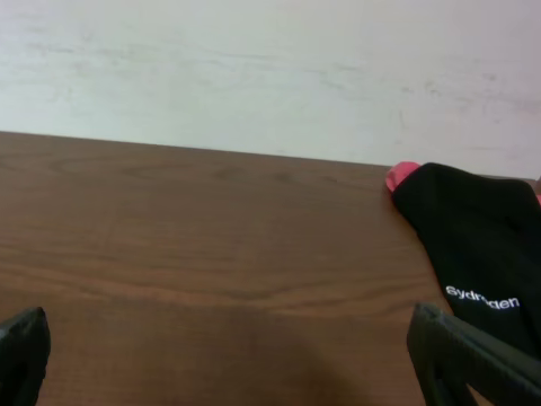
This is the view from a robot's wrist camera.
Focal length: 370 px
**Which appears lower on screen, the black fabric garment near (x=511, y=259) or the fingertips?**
the fingertips

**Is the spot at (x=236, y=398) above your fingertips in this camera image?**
no

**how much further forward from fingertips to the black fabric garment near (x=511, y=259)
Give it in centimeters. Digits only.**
24.4

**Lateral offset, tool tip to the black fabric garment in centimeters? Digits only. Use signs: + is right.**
29.2

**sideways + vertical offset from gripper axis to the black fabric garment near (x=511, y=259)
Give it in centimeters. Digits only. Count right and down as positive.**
(29.2, 13.8)

